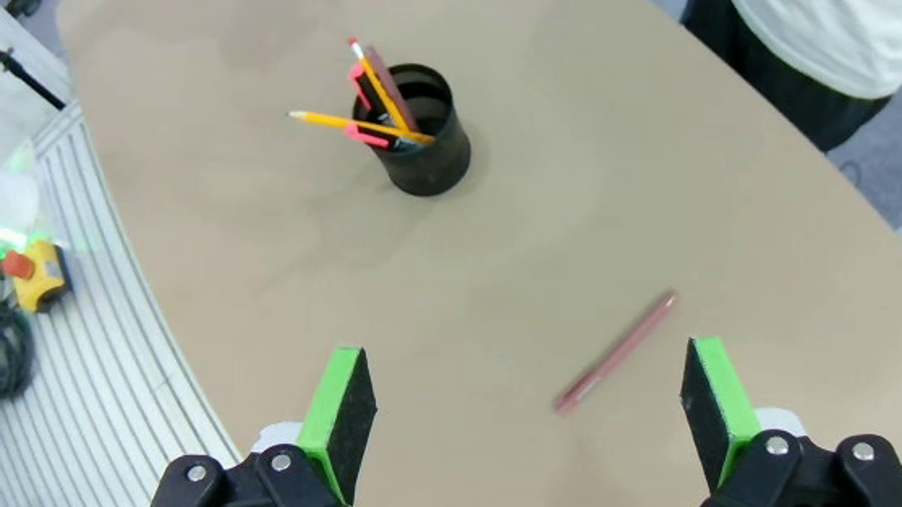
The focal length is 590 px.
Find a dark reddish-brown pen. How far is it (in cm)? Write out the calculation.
Location: (567, 402)
Edge pixels: (556, 411), (676, 295)
Size in the image = sqrt((676 - 556)^2 + (411 - 295)^2) = 167 px
Actual size: about 13.9 cm
Depth = focal length * actual size / size in the image = 590 * 13.9 / 167 = 49.1 cm
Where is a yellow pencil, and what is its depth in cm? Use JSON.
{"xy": [418, 136], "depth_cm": 49.1}
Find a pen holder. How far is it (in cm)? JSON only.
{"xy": [423, 169], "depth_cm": 48.3}
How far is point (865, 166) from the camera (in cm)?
145.6
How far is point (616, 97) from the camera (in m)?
0.56
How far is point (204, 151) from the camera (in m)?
0.57
